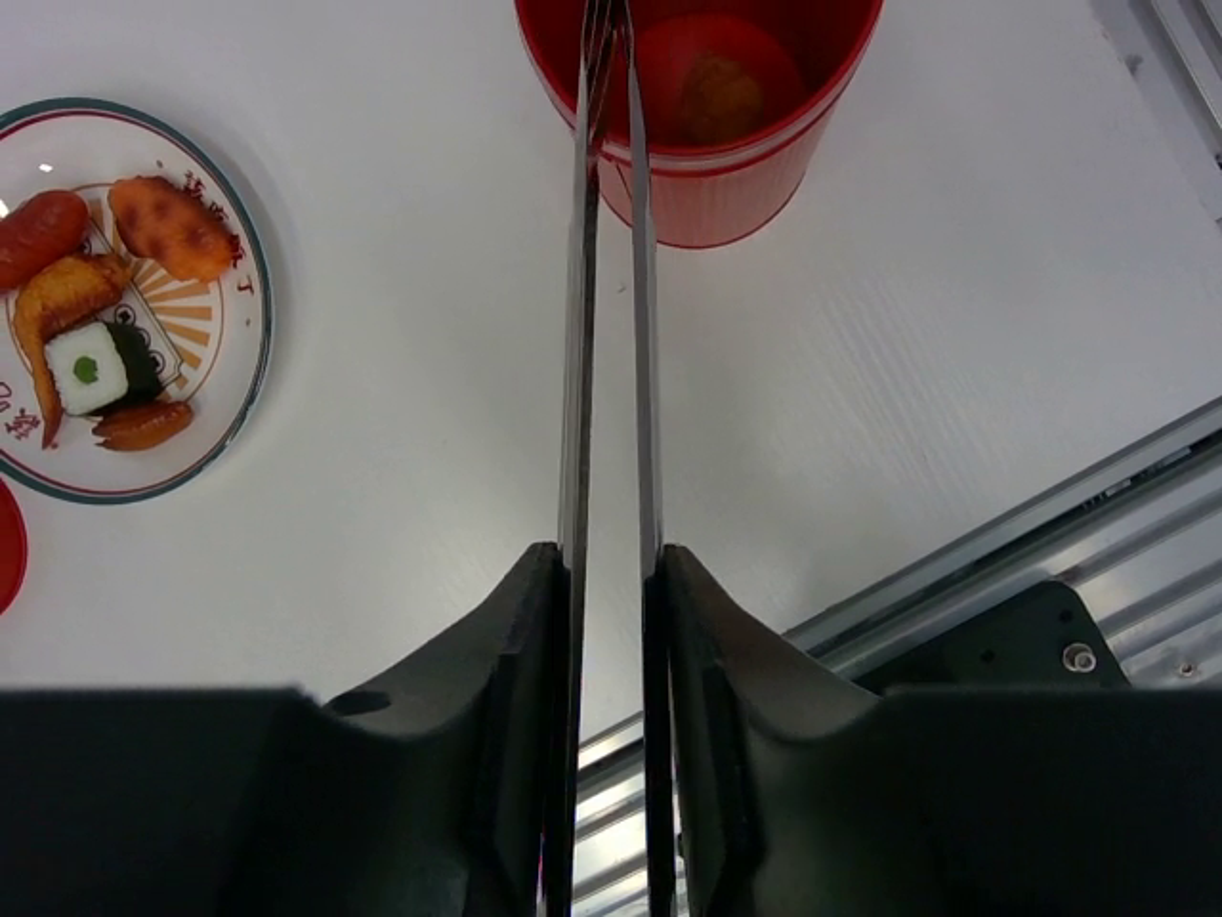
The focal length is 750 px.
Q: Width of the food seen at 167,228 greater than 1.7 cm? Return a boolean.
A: True
